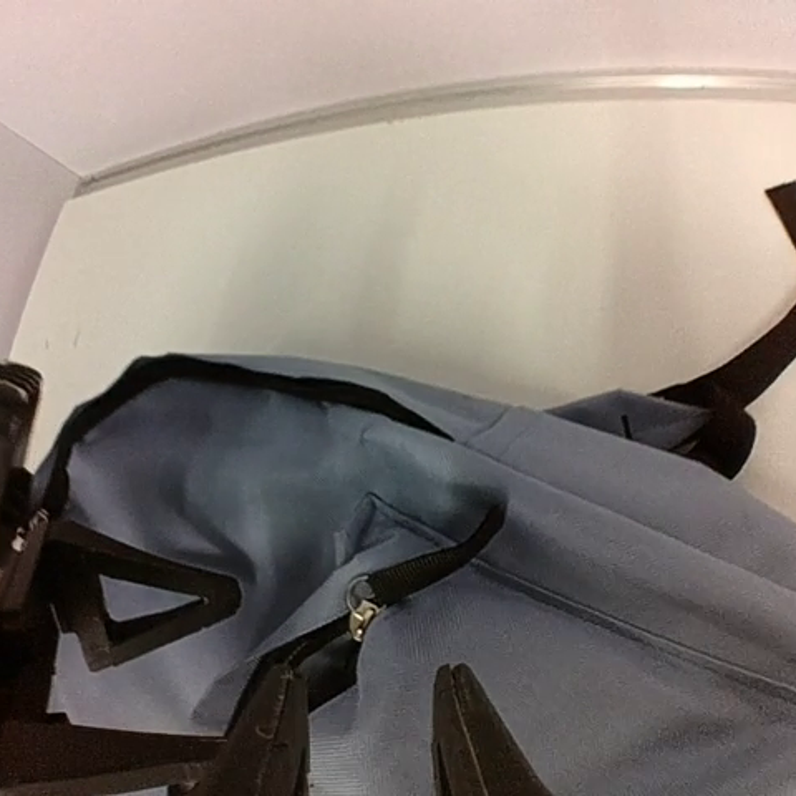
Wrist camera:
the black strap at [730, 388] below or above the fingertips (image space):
above
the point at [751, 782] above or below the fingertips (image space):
below
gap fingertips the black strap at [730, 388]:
23 cm
